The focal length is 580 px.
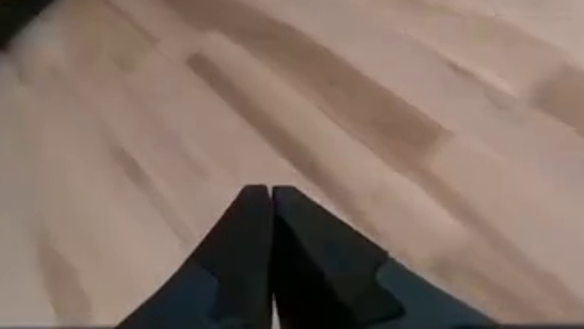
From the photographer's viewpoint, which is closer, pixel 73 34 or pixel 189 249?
pixel 189 249

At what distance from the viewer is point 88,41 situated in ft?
1.934

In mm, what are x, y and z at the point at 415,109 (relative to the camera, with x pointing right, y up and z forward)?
(86, 40, 419)

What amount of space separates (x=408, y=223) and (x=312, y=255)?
318 millimetres

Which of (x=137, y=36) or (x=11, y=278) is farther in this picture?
(x=137, y=36)

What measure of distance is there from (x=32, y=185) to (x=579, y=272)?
442mm

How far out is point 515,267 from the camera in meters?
0.354

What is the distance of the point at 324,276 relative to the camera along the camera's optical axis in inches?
2.84

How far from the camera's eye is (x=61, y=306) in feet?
1.493

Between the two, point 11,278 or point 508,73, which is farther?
point 11,278

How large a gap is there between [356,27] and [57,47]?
34.2 centimetres

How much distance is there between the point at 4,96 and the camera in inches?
23.74

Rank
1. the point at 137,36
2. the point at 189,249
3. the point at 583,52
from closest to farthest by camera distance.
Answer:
the point at 583,52 < the point at 189,249 < the point at 137,36

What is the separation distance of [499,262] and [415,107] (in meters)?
0.119

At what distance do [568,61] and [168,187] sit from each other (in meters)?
0.302

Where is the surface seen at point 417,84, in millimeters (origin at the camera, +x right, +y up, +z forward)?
(89, 59, 426)

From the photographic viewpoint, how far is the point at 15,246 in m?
0.501

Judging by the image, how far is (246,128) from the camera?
0.465 metres

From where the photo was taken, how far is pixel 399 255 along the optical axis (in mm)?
380

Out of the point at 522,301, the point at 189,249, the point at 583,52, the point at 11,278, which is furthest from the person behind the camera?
the point at 11,278

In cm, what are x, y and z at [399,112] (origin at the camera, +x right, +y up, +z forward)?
(7.5, 3.8, 42.2)

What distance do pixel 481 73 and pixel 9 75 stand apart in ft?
1.627

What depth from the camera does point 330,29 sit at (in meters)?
0.476
